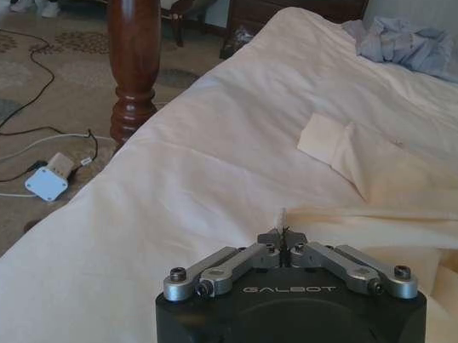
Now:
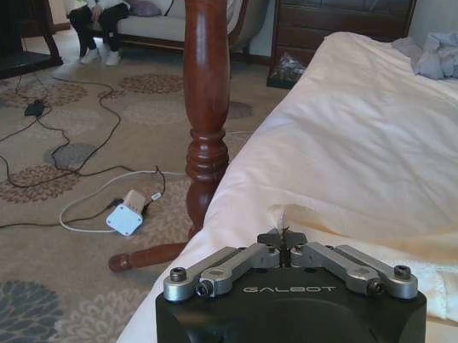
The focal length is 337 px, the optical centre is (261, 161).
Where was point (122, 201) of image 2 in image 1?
[45, 164]
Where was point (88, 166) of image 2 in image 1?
[11, 124]
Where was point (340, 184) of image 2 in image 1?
[254, 148]
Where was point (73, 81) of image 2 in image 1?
[0, 29]
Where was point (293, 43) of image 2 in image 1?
[250, 17]
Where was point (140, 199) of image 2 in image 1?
[67, 163]
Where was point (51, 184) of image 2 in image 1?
out of view
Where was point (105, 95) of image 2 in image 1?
[37, 49]
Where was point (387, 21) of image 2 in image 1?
[344, 5]
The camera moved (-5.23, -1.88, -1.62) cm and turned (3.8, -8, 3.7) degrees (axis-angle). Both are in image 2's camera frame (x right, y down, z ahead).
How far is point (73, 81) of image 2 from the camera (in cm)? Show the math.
In image 1: (0, 29)
Lens distortion: small
Corrected for the turn = (0, 29) rotated by (-3.8, 8, -3.7) degrees = (66, 78)
Shift in x = 66 - 73 = -7 px, too small to triangulate
Depth by eye: about 269.4 cm
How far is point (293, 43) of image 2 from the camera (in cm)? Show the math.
In image 1: (250, 17)
Lens distortion: small
Corrected for the turn = (250, 17) rotated by (-3.8, 8, -3.7) degrees = (288, 42)
Shift in x = 288 - 293 = -5 px, too small to triangulate
Depth by eye: about 306.7 cm
